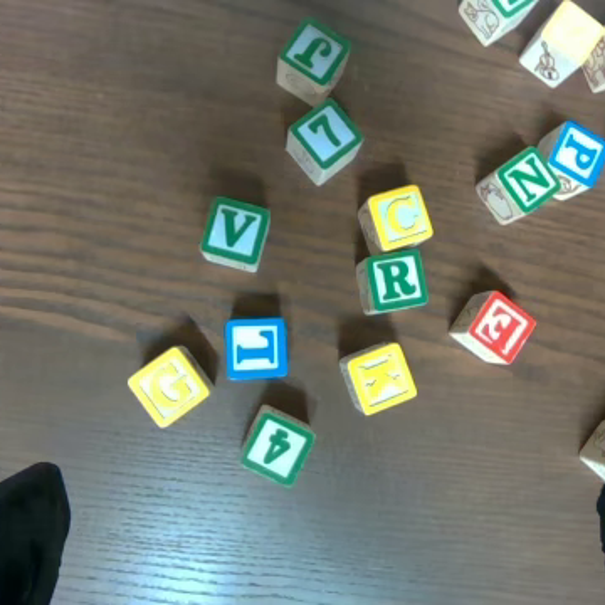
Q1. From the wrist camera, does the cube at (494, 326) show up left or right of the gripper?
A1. Right, as far as I can tell.

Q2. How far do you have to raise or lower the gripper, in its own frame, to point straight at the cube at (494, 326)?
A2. It's 6.8 centimetres down in the gripper's frame.

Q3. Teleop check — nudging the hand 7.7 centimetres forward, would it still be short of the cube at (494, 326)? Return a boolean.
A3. true

